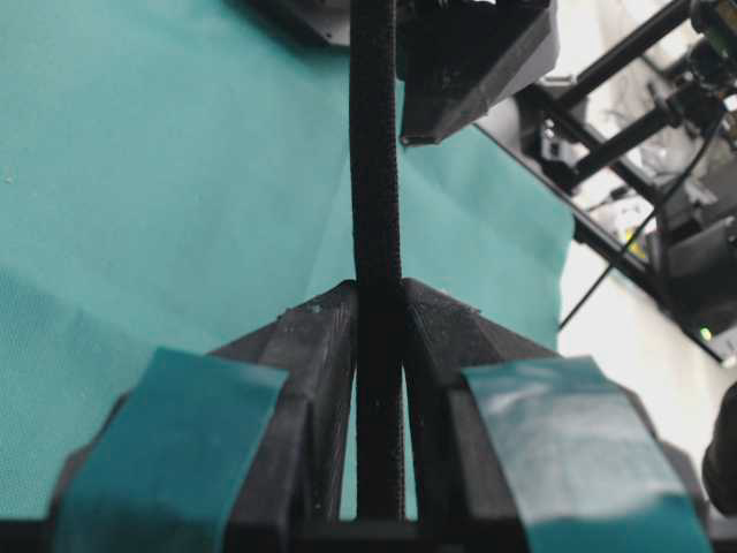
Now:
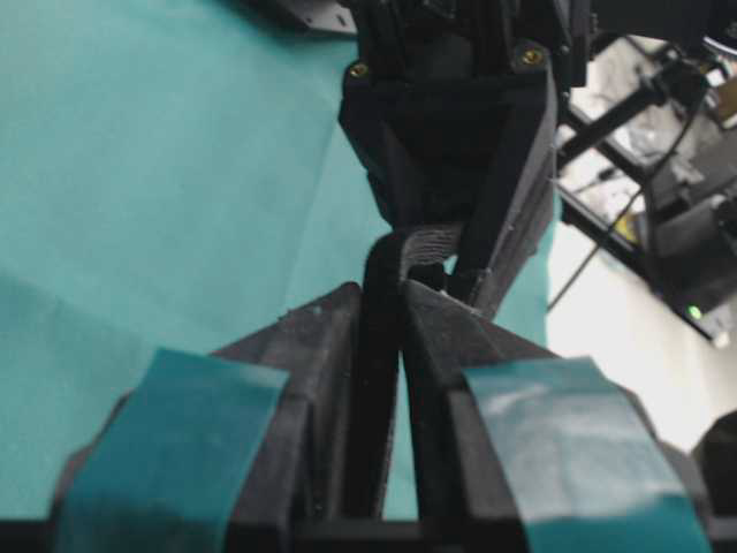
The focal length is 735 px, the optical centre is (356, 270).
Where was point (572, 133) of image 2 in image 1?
[586, 151]
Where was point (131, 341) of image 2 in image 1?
[147, 349]
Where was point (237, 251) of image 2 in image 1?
[253, 263]
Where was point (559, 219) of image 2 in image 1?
[571, 237]
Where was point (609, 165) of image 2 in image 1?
[622, 184]
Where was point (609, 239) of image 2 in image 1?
[622, 259]
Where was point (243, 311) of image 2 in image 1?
[257, 322]
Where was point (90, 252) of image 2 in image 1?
[109, 261]
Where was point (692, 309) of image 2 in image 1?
[703, 330]
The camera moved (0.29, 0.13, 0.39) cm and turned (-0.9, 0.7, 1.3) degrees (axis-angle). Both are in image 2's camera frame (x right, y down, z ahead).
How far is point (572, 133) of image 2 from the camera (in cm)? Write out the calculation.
Match in image 1: (586, 151)
Lens distortion: small
With the camera's turn undone = (586, 151) rotated by (0.9, -0.7, -1.3) degrees = (574, 134)
Parallax in x = 574 - 572 = 2 px, too small to triangulate
Estimated depth ≈ 79.9 cm
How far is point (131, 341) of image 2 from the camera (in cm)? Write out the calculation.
Match in image 1: (147, 349)
Lens distortion: small
With the camera's turn undone = (147, 349) rotated by (0.9, -0.7, -1.3) degrees = (139, 342)
Parallax in x = 139 - 131 = 8 px, too small to triangulate
Estimated depth ≈ 33.8 cm
